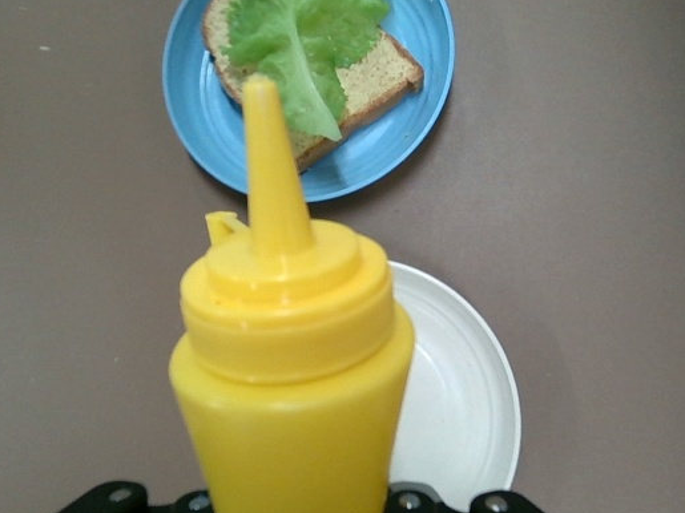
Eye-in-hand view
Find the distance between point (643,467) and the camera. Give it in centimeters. 29.9 cm
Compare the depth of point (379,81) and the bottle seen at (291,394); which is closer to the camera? the bottle seen at (291,394)
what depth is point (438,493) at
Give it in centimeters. 11.9 cm
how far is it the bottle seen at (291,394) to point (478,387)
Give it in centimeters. 26.5 cm
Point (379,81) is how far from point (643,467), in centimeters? 29.9 cm
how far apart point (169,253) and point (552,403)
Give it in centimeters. 28.4 cm
